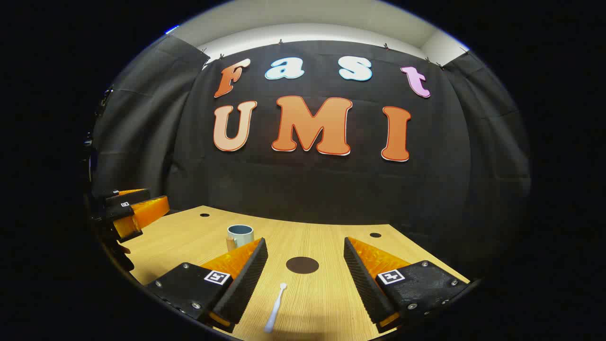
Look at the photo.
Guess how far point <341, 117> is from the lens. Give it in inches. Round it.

25

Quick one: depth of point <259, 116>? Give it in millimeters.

722

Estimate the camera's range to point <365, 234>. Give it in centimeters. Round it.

58

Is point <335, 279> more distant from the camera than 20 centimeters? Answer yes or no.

yes

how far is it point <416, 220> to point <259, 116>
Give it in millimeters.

1061

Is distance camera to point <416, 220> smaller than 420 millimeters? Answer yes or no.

no

